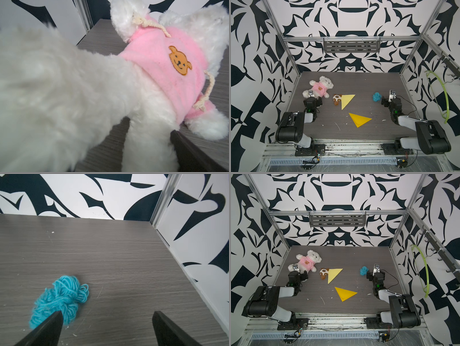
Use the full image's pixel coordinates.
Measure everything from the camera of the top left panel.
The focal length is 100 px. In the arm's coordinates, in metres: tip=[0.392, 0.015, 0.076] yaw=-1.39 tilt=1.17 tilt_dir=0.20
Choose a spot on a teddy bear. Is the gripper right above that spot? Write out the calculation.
Teddy bear: at (148, 92)
Going straight down, the gripper lands at: (125, 147)
Offset right in the image: about 0.025 m
Offset up in the image: about 0.031 m
Image right, in the arm's axes = (cos(yaw), sin(yaw)) = (cos(-1.39), sin(-1.39)) = (0.180, -0.984)
Image up, in the arm's axes = (-sin(yaw), cos(yaw)) = (0.984, 0.180)
Move = offset right * image right + offset up * image up = 0.025 * (0.180, -0.984) + 0.031 * (0.984, 0.180) = (0.035, -0.019) m
Target = tip + move = (0.392, 0.015) + (0.035, -0.019) = (0.427, -0.004) m
Distance to move = sqrt(0.035^2 + (-0.019)^2) = 0.040 m
Lined up (within 0.02 m)? 0.040 >= 0.02, so no
